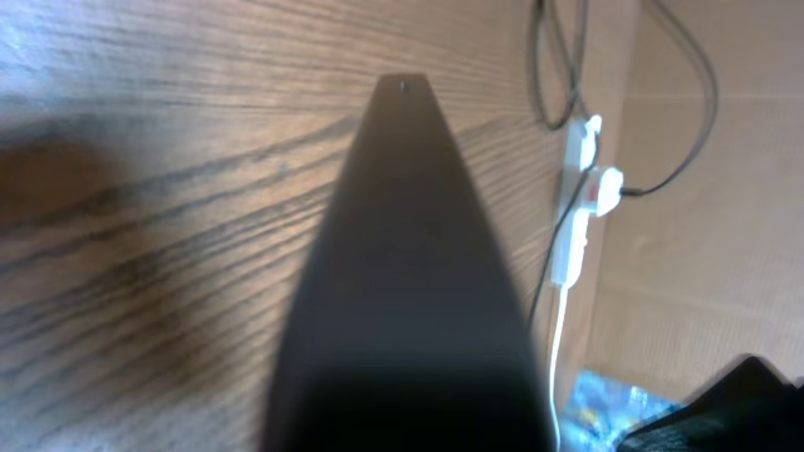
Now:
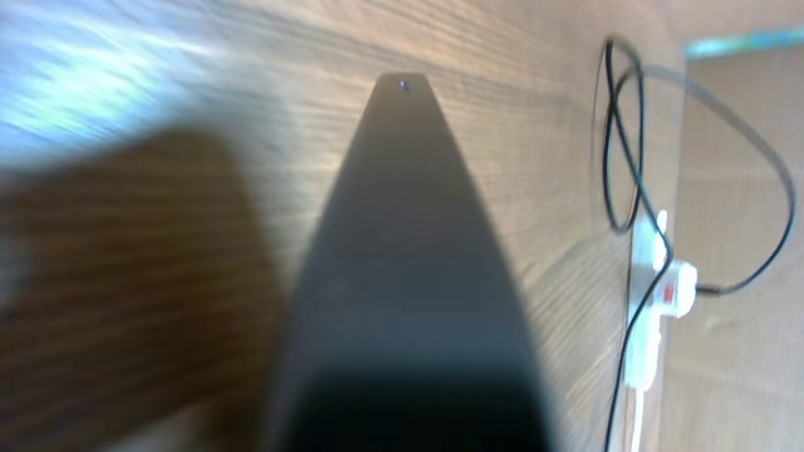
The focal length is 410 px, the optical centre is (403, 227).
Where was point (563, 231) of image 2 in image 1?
[479, 102]
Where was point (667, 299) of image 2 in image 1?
[591, 199]
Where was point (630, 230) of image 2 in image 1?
[562, 130]
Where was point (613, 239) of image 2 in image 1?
[542, 133]
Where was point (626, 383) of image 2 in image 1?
[551, 282]
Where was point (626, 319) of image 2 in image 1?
[554, 220]
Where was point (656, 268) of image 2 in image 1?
[582, 168]
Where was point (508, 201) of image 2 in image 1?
[407, 41]
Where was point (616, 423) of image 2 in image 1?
[538, 317]
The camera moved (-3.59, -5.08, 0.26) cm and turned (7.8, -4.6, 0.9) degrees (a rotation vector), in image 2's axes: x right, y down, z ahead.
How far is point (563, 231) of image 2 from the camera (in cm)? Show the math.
Same point in image 1: (479, 102)
Lens distortion: small
Without the rotation = (479, 102) rotated by (-7.8, 4.6, -0.9) degrees = (509, 158)
Parallax in y = 158 - 231 = -73 px
Pixels from centre = 158 - 227 = -69 px
Depth = (focal length · move down - pixels from centre · move ahead) / parallax = (410 · (-5.08) - (-69) · 0.26) / (-73) = (-2082.8 - (-17.94)) / (-73) = -2064.86 / (-73) = 28.3 cm
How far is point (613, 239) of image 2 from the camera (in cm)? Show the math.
Same point in image 1: (542, 133)
Lens distortion: small
Without the rotation = (542, 133) rotated by (-7.8, 4.6, -0.9) degrees = (575, 186)
Parallax in y = 186 - 239 = -53 px
Pixels from centre = 186 - 227 = -41 px
Depth = (focal length · move down - pixels from centre · move ahead) / parallax = (410 · (-5.08) - (-41) · 0.26) / (-53) = (-2082.8 - (-10.66)) / (-53) = -2072.14 / (-53) = 39.1 cm
